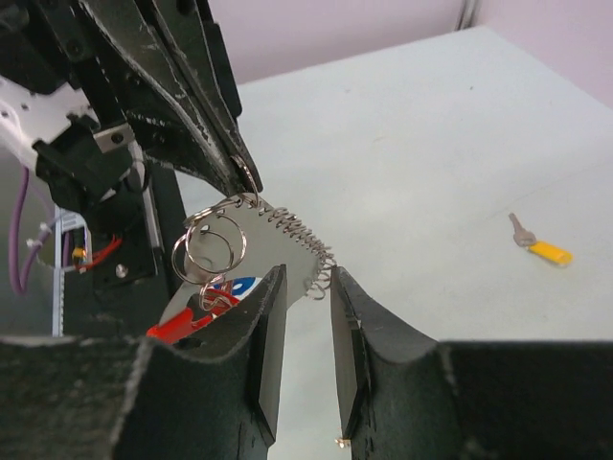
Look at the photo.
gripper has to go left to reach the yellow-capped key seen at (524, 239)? no
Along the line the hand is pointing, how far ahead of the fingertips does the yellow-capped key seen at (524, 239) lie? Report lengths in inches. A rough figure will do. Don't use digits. eight inches
